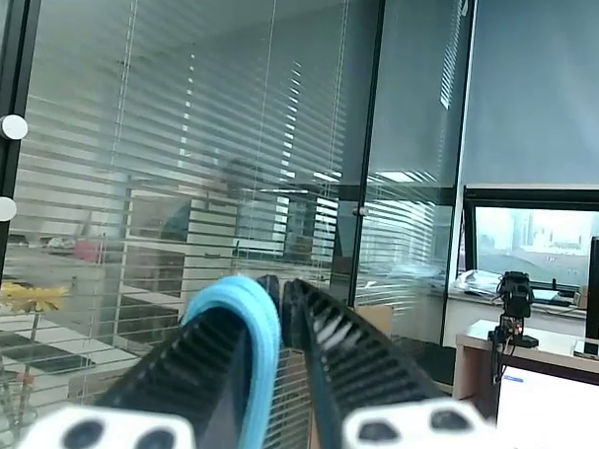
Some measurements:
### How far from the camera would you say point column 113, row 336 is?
Approximately 75.5 centimetres.

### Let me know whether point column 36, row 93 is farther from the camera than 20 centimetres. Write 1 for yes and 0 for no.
1

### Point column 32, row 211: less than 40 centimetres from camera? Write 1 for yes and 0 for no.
0

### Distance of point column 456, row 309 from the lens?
223.7 centimetres, roughly.

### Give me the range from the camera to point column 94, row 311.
Roughly 72.6 centimetres.

